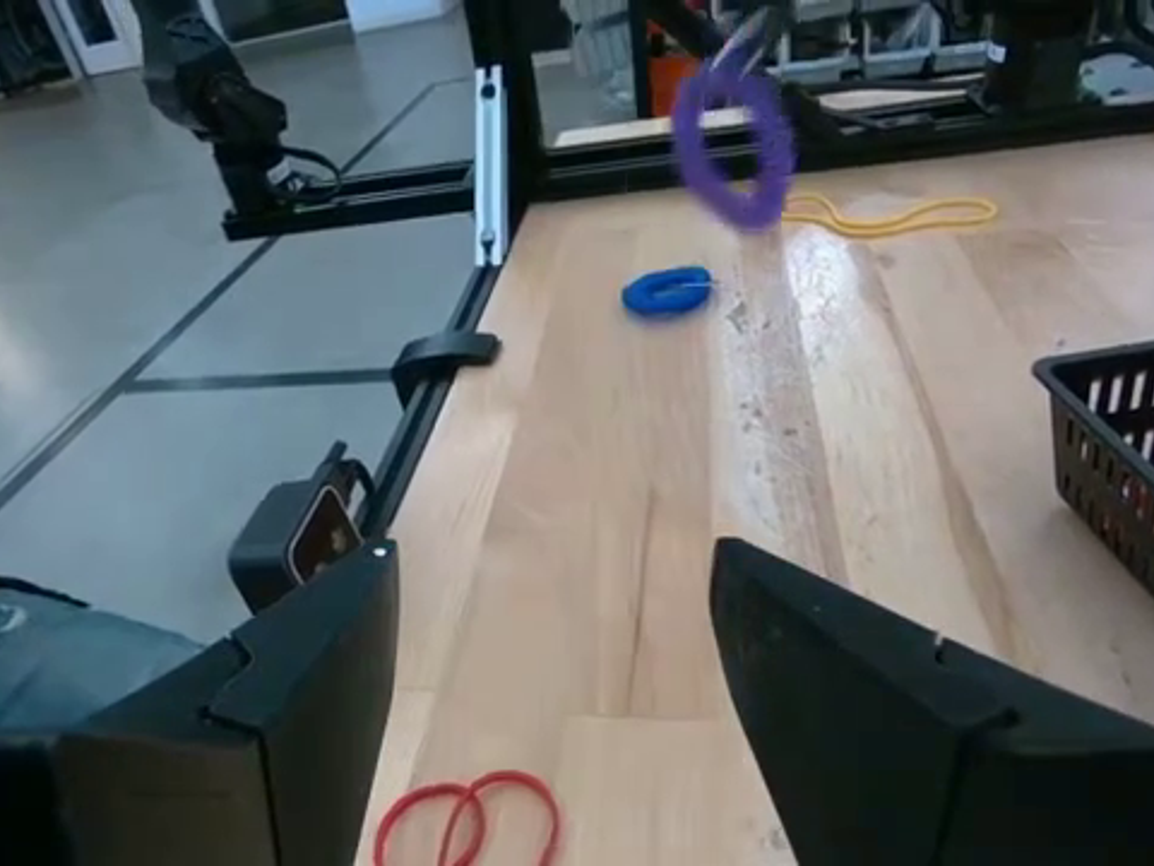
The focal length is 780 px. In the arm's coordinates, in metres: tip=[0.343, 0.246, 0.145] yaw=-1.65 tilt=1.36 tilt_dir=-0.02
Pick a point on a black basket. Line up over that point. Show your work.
Black basket: pixel (1143, 398)
Going straight down, the gripper lands: below the image
Offset right in the image: about 0.194 m
Offset up in the image: about 0.147 m
Image right, in the arm's axes = (cos(yaw), sin(yaw)) = (cos(-1.65), sin(-1.65)) = (-0.079, -0.997)
Image up, in the arm's axes = (-sin(yaw), cos(yaw)) = (0.997, -0.079)
Move = offset right * image right + offset up * image up = 0.194 * (-0.079, -0.997) + 0.147 * (0.997, -0.079) = (0.131, -0.205) m
Goal = tip + move = (0.343, 0.246) + (0.131, -0.205) = (0.474, 0.041) m
Distance to move = sqrt(0.131^2 + (-0.205)^2) = 0.243 m
Lined up already (within 0.02 m)? 0.243 >= 0.02, so no
